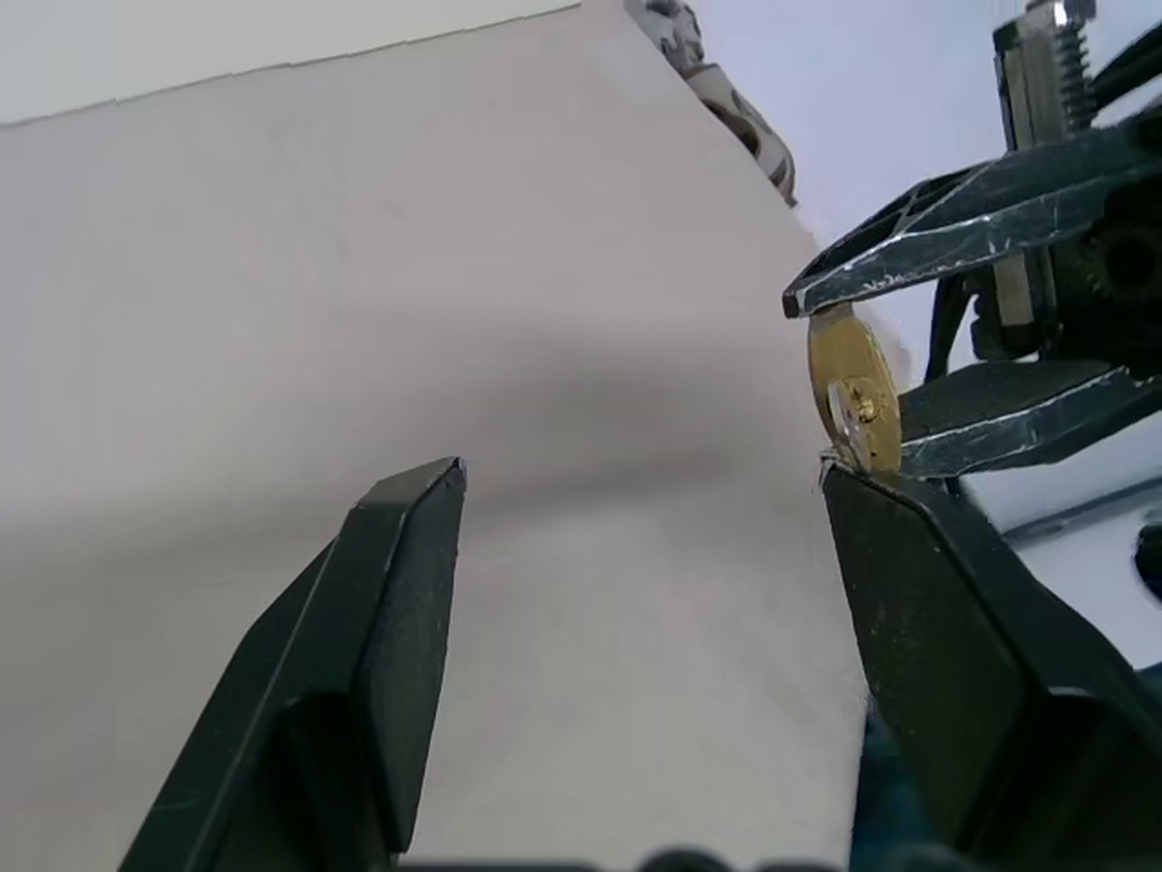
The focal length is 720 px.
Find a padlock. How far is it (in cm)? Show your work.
Pixel: (852, 391)
Opposite edges: (817, 405), (892, 380)
Apparent size = √((892 - 817)² + (405 - 380)²) = 79 px
True size ≈ 1.1 cm
Distance = focal length · true size / apparent size = 720 · 1.1 / 79 = 10.0 cm
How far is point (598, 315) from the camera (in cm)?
33.3
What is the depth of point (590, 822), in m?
0.213
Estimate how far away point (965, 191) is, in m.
0.102
